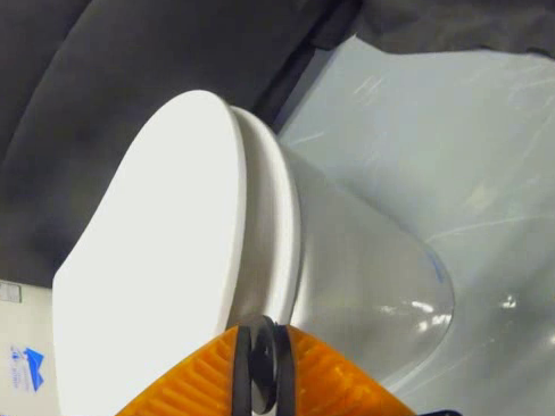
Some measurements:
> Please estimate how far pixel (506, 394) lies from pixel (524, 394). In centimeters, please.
2.7
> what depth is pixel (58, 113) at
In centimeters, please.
69.2
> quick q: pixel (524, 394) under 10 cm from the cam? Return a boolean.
False
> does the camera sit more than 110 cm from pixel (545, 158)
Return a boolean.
False
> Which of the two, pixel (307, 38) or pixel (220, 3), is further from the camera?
pixel (307, 38)
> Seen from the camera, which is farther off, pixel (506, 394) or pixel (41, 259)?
pixel (41, 259)
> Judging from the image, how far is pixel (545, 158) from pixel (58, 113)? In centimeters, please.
94.9
